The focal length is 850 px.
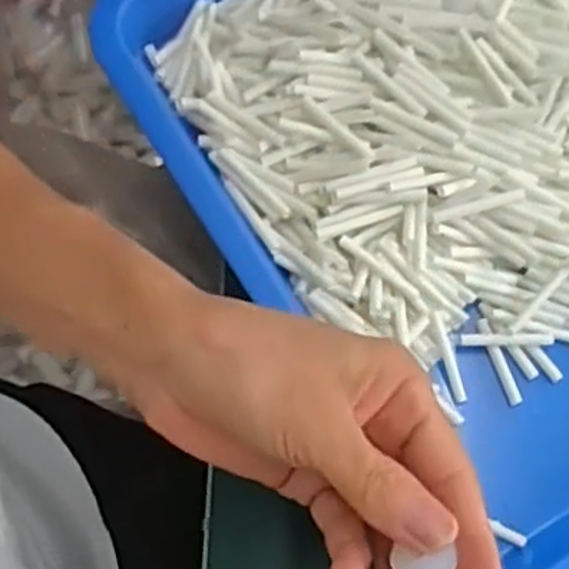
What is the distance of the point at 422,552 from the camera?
0.845 feet

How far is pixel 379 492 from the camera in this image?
26.0 cm

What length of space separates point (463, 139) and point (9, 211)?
18.6 centimetres

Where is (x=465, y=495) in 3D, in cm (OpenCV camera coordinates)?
(5.9, 6.8, 26.6)

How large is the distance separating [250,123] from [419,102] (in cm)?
7.4

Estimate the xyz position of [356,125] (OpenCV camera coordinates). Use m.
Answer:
(0.032, -0.067, 0.381)

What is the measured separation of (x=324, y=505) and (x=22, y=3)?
87.9 cm

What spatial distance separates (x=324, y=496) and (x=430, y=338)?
4.03 inches

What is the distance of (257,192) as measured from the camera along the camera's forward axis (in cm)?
37.9

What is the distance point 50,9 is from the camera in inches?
41.21

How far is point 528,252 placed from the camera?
37.1 centimetres

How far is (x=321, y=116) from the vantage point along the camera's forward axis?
15.05 inches

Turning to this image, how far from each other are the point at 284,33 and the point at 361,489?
0.224 m

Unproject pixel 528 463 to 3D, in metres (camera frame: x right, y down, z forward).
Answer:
(0.106, 0.078, 0.356)

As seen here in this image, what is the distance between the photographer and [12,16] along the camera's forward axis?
1019 millimetres

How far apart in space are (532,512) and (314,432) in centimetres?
14.3

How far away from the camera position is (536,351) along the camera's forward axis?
36.4cm

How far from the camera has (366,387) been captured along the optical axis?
0.902 feet
